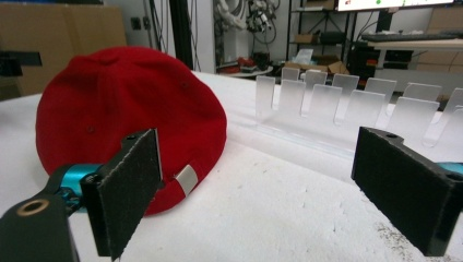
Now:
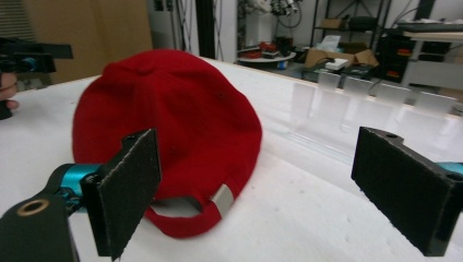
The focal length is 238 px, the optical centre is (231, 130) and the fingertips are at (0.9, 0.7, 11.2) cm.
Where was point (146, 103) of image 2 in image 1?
[110, 90]
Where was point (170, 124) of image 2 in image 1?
[134, 111]
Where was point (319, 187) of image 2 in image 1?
[281, 166]
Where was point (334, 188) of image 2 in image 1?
[295, 166]
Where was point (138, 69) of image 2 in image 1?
[101, 59]
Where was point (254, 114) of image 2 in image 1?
[218, 102]
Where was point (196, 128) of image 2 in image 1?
[160, 115]
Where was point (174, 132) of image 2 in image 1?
[138, 118]
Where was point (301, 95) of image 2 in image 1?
[264, 87]
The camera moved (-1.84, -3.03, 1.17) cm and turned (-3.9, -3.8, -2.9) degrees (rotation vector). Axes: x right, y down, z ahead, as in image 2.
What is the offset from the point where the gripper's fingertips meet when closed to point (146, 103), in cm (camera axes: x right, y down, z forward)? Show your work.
In image 1: (110, 90)
Lens distortion: small
Without the rotation = (110, 90) rotated by (3.9, 3.8, 2.9) degrees = (130, 69)
Disparity in y = 69 - 103 = -34 px
Pixels from centre = 69 - 130 = -61 px
Depth = (focal length * move down - pixels from centre * move ahead) / disparity = (238 * (-3.03) - (-61) * 1.17) / (-34) = (-721.14 - (-71.37)) / (-34) = -649.77 / (-34) = 19.1 cm
Right of the camera = (x - centre x) * depth / focal length = (146 - 231) * 19.1 / 238 = -6.8 cm
Down from the camera = (y - centre y) * depth / focal length = (103 - 130) * 19.1 / 238 = -2.2 cm
Offset = (right, down, depth) - fingertips = (-6.8, -2.2, 19.1) - (0.9, 0.7, 11.2) = (-7.7, -2.9, 7.9) cm
Between the fingers? no
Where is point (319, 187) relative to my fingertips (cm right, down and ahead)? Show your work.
In image 1: (281, 166)
Lens distortion: small
Without the rotation = (281, 166) rotated by (3.9, 3.8, 2.9) degrees = (296, 153)
Disparity in y = 153 - 187 = -34 px
Pixels from centre = 153 - 130 = 23 px
Depth = (focal length * move down - pixels from centre * move ahead) / disparity = (238 * (-3.03) - 23 * 1.17) / (-34) = (-721.14 - 26.91) / (-34) = -748.05 / (-34) = 22.0 cm
Right of the camera = (x - centre x) * depth / focal length = (319 - 231) * 22.0 / 238 = 8.1 cm
Down from the camera = (y - centre y) * depth / focal length = (187 - 130) * 22.0 / 238 = 5.3 cm
Offset = (right, down, depth) - fingertips = (8.1, 5.3, 22.0) - (0.9, 0.7, 11.2) = (7.2, 4.6, 10.8) cm
Between the fingers? no
